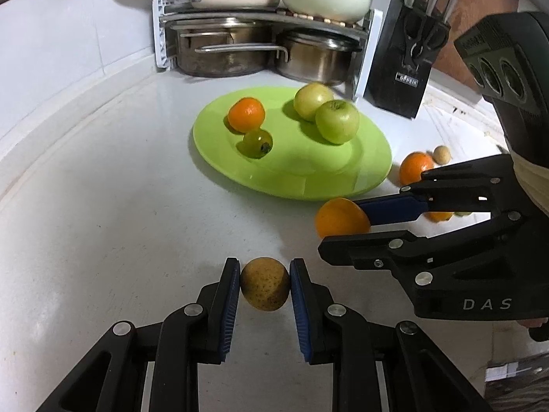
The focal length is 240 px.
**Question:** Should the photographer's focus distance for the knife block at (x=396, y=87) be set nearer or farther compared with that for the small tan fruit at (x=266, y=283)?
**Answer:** Farther.

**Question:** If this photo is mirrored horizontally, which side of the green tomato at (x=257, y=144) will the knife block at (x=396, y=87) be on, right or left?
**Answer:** Left.

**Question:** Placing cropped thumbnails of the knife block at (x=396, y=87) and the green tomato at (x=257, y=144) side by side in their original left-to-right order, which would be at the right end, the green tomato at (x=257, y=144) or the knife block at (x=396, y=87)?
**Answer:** The knife block.

